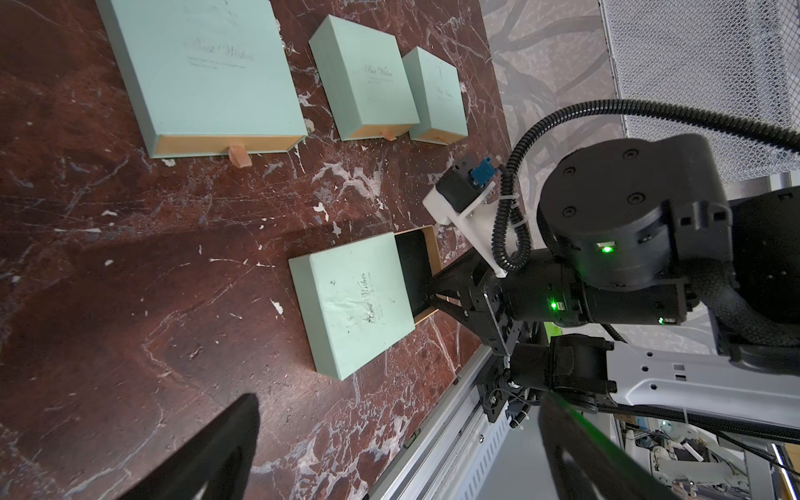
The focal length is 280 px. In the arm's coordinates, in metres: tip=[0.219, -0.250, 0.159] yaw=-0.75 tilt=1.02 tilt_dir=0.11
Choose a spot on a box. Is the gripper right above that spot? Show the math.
Box: pixel (356, 53)
Going straight down, the gripper lands at: (243, 364)
Error right in the picture: about 0.053 m
Error up in the picture: about 0.254 m
Picture right, in the arm's axes = (cos(yaw), sin(yaw)) = (cos(-0.75), sin(-0.75)) = (0.732, -0.682)
Picture up, in the arm's axes = (-sin(yaw), cos(yaw)) = (0.682, 0.732)
Move = error right * picture right + error up * picture up = 0.053 * (0.732, -0.682) + 0.254 * (0.682, 0.732) = (0.212, 0.150) m
New position = tip + move = (0.219, -0.250) + (0.212, 0.150) = (0.431, -0.100) m
Length of the move = sqrt(0.212^2 + 0.150^2) = 0.260 m
Lined up (within 0.02 m)? 0.260 >= 0.02, so no
